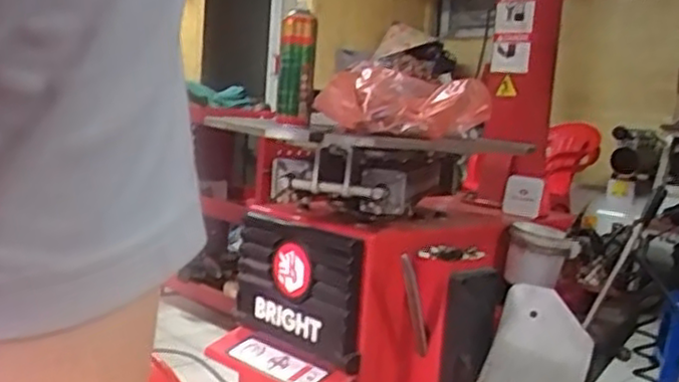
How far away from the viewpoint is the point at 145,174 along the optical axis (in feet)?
0.79

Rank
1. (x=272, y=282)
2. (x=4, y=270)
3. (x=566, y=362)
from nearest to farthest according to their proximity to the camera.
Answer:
(x=4, y=270) < (x=566, y=362) < (x=272, y=282)

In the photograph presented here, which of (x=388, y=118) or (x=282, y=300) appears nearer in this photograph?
(x=388, y=118)

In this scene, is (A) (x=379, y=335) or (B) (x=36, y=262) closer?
(B) (x=36, y=262)

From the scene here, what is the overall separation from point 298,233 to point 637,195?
1.49 metres

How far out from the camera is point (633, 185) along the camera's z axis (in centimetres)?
240.5

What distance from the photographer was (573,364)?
1143 mm

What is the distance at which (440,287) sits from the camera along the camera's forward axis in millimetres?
1192

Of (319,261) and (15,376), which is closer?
(15,376)

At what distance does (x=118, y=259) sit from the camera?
232 millimetres

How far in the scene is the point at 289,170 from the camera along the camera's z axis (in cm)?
123.9

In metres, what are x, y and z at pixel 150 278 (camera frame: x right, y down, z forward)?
(-0.065, 0.030, 0.247)

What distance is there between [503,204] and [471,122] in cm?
35.4

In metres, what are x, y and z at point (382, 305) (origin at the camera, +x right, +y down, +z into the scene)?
(0.072, 0.193, 1.224)

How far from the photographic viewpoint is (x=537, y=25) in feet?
4.83

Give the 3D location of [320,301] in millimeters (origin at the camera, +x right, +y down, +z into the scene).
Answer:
(-32, 190, 1247)

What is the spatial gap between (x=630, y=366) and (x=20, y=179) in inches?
64.00

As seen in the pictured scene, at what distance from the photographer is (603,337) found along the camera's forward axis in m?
1.20

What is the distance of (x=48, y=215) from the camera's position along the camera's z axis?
0.21m

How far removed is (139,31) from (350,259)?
3.211 feet

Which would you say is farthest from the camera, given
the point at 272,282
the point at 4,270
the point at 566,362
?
the point at 272,282

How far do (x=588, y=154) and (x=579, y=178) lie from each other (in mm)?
95

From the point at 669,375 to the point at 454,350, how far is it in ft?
2.70
